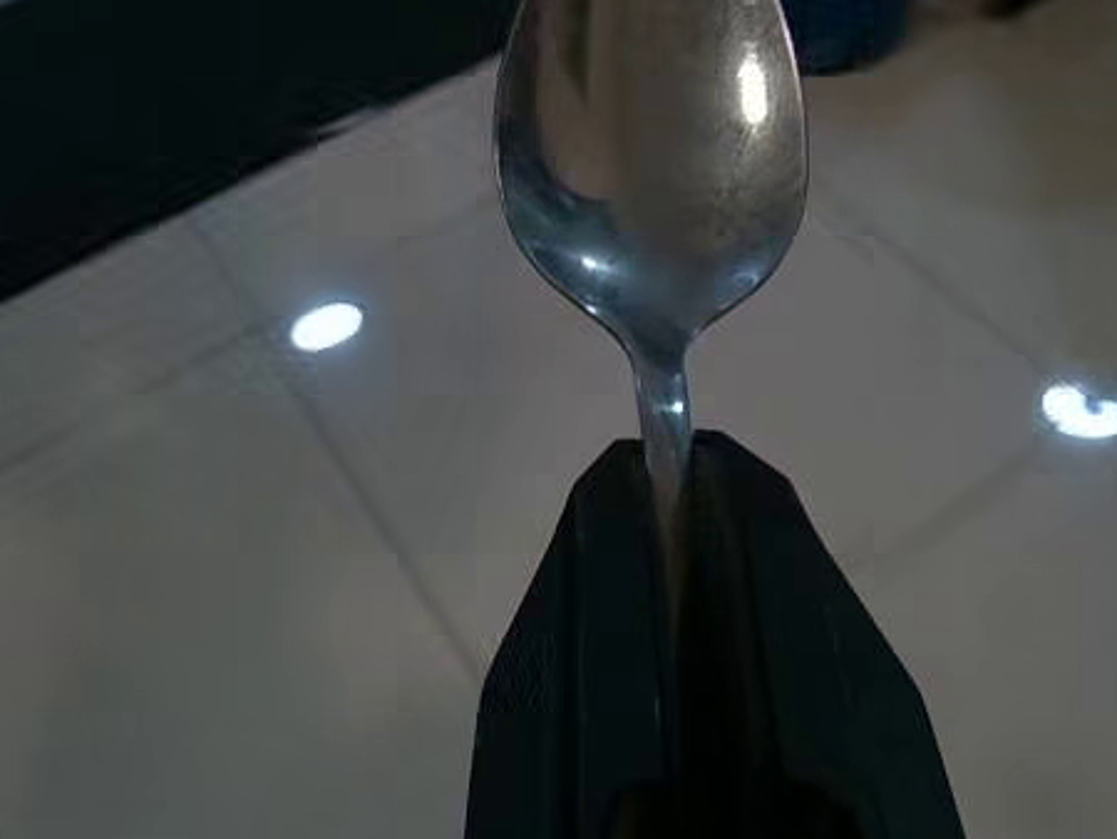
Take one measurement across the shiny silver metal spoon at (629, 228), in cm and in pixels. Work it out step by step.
Actual size ~ 3.7 cm
Edge pixels: (517, 240), (801, 211)
Apparent size = sqrt((801 - 517)**2 + (240 - 211)**2) = 285 px
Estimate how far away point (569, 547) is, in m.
0.09
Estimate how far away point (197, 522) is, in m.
0.90
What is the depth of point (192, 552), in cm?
88.1
